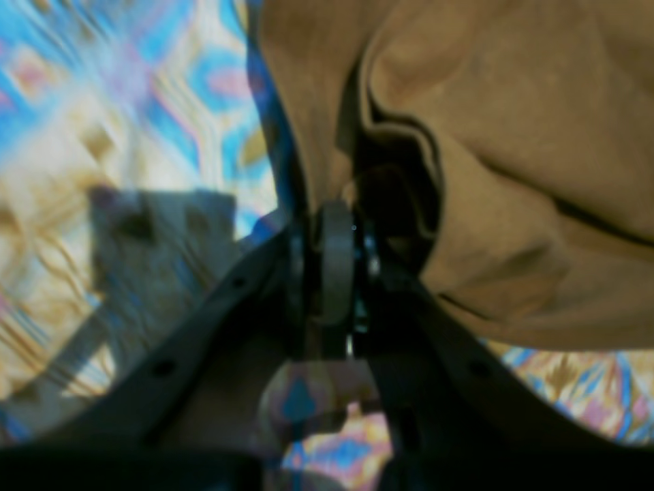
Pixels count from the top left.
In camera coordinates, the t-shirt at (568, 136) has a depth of thirteen centimetres.
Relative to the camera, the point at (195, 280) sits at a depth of twelve centimetres.
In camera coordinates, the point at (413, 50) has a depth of eleven centimetres.
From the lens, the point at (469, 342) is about seven centimetres away.
